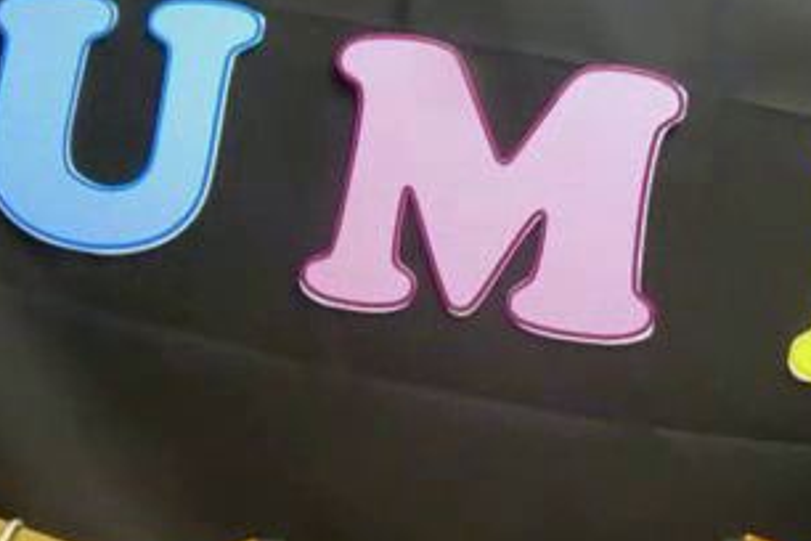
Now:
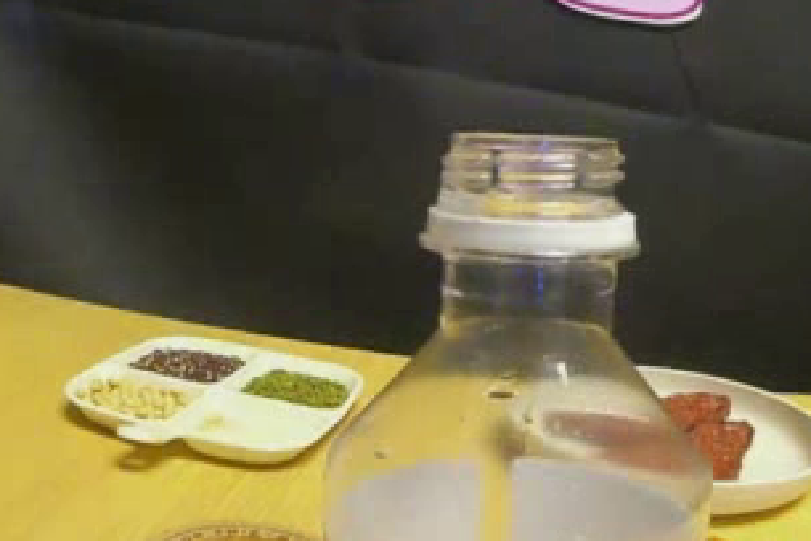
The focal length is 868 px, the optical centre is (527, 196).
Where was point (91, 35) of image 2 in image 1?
[103, 328]
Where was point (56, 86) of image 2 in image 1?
[77, 369]
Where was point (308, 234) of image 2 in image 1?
[299, 514]
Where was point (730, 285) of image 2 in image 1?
out of view
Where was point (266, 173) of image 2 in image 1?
[262, 462]
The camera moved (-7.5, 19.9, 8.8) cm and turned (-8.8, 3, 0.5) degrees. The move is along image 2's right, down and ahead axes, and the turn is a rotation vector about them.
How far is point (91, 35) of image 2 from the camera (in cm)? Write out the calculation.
In image 1: (103, 328)
Lens distortion: too large to triangulate
Estimated depth ~ 69.6 cm
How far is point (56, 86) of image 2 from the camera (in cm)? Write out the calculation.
In image 1: (77, 369)
Lens distortion: too large to triangulate
Estimated depth ~ 69.7 cm
